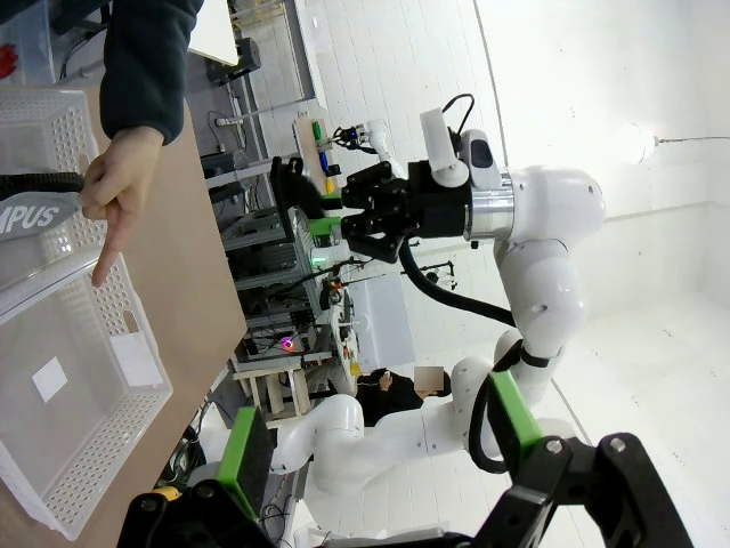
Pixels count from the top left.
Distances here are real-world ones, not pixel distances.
### How far would I have to move to get from the spot at column 75, row 244 to the spot at column 67, row 183 in a straight line?
Around 0.13 m

### Pick the farther one: the spot at column 364, row 513 or the spot at column 159, row 77.
The spot at column 364, row 513

### depth of the spot at column 703, row 263 relative to the spot at column 311, row 298, how much more
Around 1.18 m

### The spot at column 703, row 263 to the spot at column 607, row 285, how far?
Around 1.41 m

### Okay, the spot at column 75, row 244 versus the spot at column 67, row 183: which one's closer to the camera?
The spot at column 67, row 183

